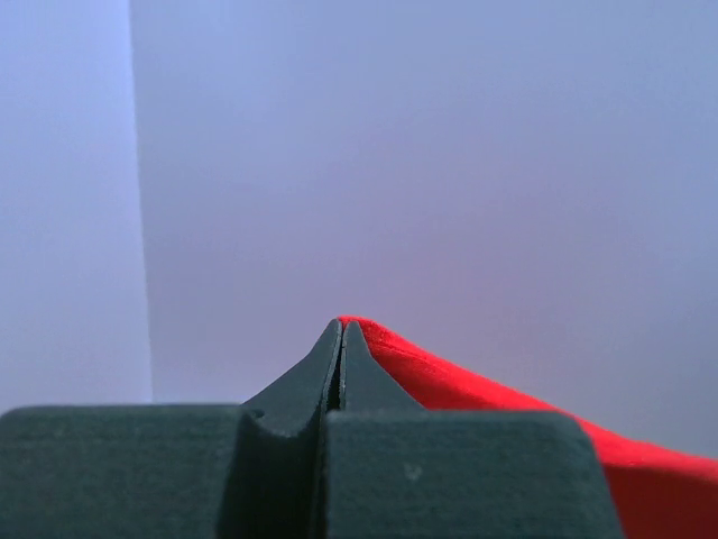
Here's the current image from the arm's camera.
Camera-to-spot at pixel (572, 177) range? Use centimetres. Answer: 66.8 centimetres.
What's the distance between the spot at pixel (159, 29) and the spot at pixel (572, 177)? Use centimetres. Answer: 62.4 centimetres.
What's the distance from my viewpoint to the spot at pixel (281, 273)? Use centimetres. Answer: 71.6 centimetres.
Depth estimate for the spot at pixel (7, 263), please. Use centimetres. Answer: 39.7 centimetres.
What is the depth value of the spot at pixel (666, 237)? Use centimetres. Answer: 70.8 centimetres.
